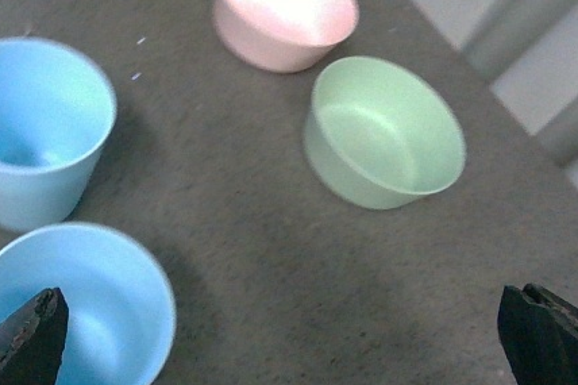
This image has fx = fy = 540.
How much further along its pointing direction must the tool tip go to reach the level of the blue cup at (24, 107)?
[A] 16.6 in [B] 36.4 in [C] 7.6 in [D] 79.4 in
C
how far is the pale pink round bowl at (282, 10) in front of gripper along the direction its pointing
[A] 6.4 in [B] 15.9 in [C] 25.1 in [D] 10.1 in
B
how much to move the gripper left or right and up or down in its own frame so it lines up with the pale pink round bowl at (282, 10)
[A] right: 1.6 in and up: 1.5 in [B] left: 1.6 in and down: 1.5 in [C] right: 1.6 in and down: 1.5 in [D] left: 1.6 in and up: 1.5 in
C
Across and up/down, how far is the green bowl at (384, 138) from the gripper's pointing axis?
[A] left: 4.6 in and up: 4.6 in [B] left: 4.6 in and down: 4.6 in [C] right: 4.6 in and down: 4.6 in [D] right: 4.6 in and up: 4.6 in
C
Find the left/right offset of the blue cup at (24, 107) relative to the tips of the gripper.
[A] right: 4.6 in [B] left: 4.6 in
B
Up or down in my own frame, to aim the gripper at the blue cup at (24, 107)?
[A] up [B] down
B
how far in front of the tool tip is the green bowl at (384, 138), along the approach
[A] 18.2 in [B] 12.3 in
B
